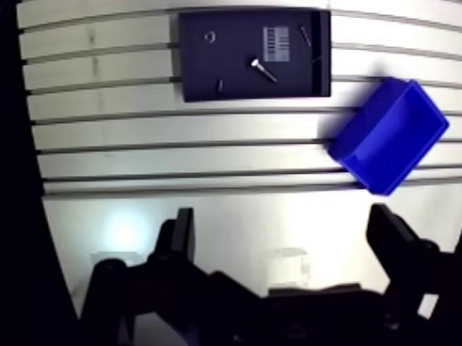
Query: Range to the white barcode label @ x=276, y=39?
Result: 48.1 cm
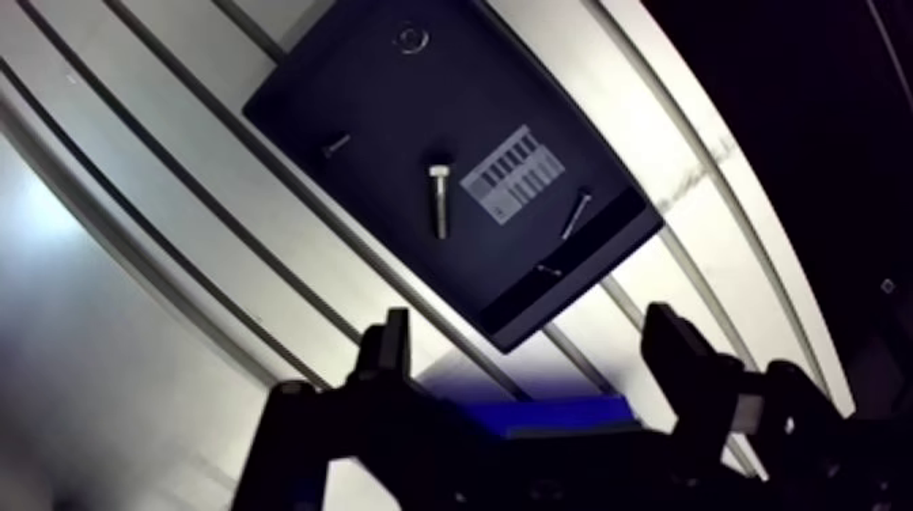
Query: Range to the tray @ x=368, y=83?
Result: 27.3 cm
